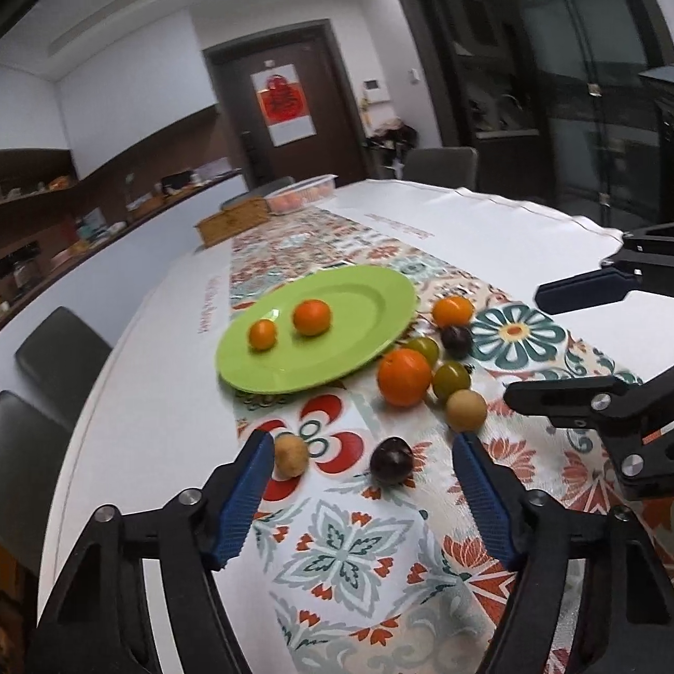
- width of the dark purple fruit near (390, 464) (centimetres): 2.6
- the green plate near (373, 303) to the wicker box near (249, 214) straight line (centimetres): 84.2
